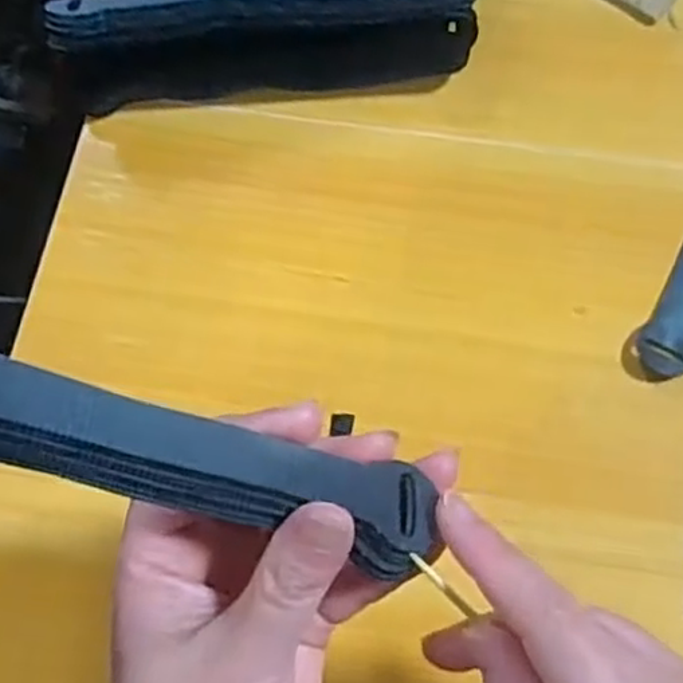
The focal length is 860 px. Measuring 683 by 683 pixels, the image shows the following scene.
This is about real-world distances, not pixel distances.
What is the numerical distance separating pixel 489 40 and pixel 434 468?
0.293 meters

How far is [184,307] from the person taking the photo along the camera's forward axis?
0.406 m

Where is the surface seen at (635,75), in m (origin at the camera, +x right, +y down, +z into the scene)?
(0.159, -0.143, 0.447)

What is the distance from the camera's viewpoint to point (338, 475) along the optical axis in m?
0.245

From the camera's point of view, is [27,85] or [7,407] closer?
[7,407]

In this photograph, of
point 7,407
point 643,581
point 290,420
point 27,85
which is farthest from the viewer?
point 27,85

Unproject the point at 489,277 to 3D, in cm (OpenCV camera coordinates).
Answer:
(7.2, -3.1, 41.0)

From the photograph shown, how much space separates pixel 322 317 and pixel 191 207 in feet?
0.285

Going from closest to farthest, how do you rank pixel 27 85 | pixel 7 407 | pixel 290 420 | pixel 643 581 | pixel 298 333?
1. pixel 7 407
2. pixel 290 420
3. pixel 643 581
4. pixel 298 333
5. pixel 27 85

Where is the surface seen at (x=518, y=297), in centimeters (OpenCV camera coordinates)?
(8.5, -2.1, 40.7)

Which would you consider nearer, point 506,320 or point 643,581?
point 643,581

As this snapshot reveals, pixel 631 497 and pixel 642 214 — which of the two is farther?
pixel 642 214

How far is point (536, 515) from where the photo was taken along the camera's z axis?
37.9cm

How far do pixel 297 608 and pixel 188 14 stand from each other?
30.3cm

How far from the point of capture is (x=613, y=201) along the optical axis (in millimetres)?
418

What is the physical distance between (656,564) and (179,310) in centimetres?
24.1

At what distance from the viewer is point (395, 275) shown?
16.22 inches

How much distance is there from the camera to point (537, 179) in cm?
42.7

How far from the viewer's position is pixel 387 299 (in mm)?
409

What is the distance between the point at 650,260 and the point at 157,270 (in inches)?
9.30

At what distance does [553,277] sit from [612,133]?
9.2cm

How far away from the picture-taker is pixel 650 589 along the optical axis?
0.356 m

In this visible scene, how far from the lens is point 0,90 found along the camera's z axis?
1125mm
